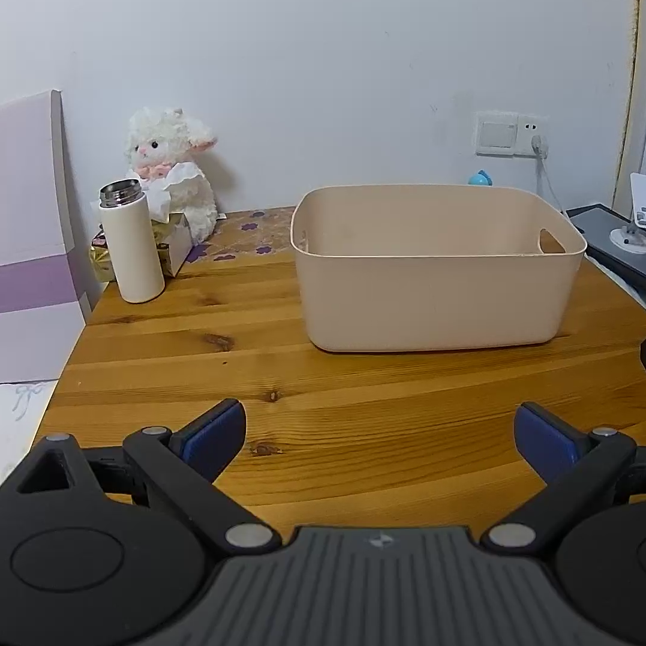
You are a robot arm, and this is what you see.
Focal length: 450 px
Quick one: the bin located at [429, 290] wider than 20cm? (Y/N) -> Y
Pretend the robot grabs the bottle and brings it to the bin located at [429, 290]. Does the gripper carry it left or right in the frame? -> Right
